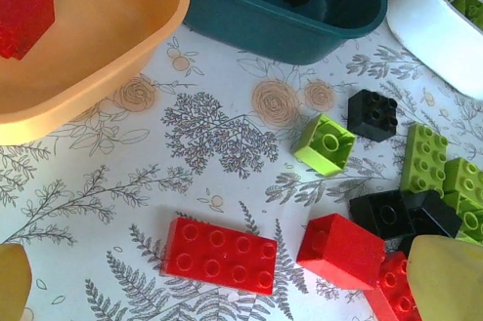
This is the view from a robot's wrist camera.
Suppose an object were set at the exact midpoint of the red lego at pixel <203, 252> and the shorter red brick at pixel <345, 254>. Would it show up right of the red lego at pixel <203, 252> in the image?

yes

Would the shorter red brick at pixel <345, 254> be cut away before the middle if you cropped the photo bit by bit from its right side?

yes

